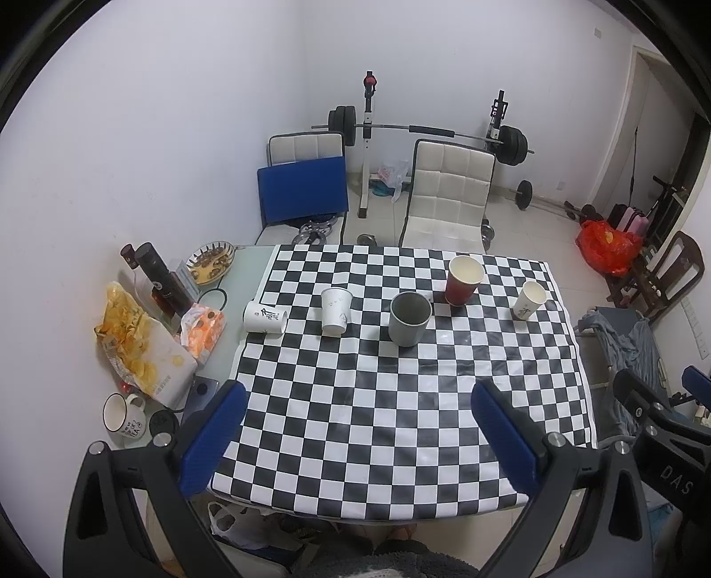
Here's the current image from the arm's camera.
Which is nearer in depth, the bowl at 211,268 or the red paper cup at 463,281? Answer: That's the red paper cup.
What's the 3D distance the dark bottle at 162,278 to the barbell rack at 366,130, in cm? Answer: I get 186.6 centimeters.
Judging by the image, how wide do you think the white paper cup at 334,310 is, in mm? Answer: I'd say 66 millimeters.
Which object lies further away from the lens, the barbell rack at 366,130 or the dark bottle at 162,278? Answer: The barbell rack sits farther back.
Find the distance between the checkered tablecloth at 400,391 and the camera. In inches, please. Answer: That's 21.6 inches.
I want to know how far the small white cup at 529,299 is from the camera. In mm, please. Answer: Estimated at 584 millimeters.
